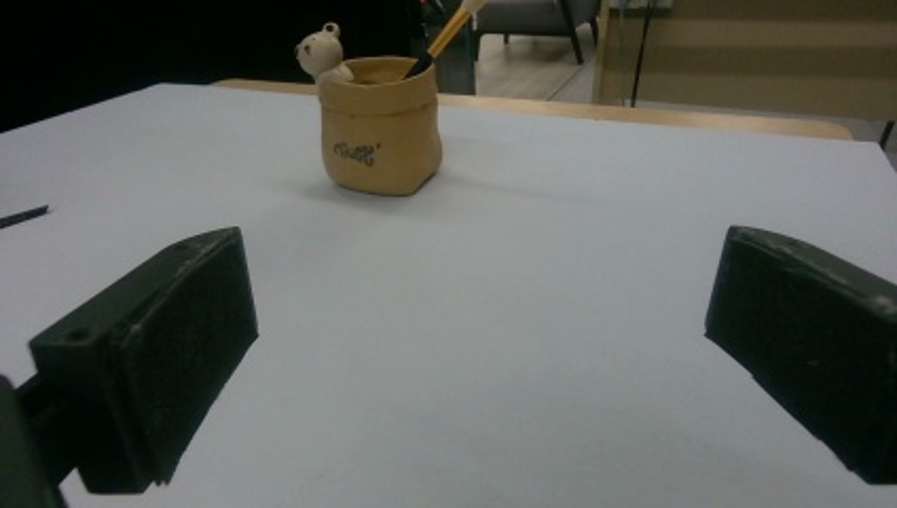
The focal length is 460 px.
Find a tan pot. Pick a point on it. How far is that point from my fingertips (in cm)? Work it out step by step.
Where the fingertips would meet: at (484, 289), depth ≈ 11.2 cm
Tan pot: at (381, 142), depth ≈ 29.3 cm
Ahead = object depth - fingertip depth = 29.3 - 11.2 = 18.1 cm
Right of the fingertips ≈ -5.1 cm
Down from the fingertips ≈ -8.0 cm
Distance = √(ahead² + right² + down²) = √(18.1² + (-5.1)² + (-8.0)²) = 20.4 cm
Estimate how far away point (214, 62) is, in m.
1.400
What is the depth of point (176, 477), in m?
0.160
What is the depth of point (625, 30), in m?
1.369
